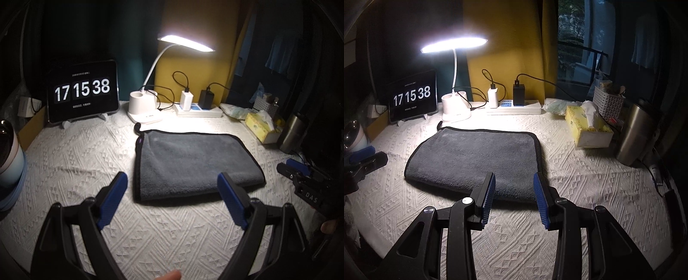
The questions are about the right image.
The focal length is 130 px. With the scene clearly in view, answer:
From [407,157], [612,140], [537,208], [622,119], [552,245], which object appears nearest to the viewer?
[552,245]

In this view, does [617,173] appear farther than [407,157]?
No

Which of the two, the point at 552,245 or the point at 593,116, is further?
the point at 593,116

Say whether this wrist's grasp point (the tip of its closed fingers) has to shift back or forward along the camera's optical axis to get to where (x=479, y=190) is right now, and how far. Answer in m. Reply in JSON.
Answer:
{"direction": "back", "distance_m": 0.038}

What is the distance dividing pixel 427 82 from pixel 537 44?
425 mm

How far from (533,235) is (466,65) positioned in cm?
53.2

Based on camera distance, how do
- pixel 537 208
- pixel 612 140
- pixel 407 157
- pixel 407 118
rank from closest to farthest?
pixel 537 208 → pixel 407 157 → pixel 612 140 → pixel 407 118

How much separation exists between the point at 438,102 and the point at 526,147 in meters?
0.431

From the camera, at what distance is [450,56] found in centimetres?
37.6

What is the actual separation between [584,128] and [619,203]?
0.175 m

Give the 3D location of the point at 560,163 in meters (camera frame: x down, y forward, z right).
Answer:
(0.048, 0.272, 0.101)

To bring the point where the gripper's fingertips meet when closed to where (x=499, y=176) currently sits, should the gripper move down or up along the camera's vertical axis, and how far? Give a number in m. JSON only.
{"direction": "down", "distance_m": 0.027}

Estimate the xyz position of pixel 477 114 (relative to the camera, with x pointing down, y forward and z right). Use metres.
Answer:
(-0.092, 0.443, -0.129)

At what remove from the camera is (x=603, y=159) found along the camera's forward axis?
270 millimetres

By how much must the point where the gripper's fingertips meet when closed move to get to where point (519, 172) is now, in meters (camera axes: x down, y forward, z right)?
(0.021, 0.113, 0.008)

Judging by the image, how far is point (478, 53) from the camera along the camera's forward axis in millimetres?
368

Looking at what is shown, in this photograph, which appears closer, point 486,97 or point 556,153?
point 556,153

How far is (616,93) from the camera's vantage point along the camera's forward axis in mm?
337

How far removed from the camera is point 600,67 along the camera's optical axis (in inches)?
65.14

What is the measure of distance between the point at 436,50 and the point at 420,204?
13.10 inches

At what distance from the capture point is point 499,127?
1.245 feet

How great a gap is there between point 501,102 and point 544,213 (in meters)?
0.436

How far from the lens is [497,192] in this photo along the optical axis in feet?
0.645

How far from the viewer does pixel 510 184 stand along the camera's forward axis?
0.209 meters

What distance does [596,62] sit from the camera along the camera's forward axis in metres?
1.594

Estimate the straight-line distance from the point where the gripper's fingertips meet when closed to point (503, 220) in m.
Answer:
0.102

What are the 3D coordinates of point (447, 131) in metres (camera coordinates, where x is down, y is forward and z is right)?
(-0.026, 0.346, -0.192)
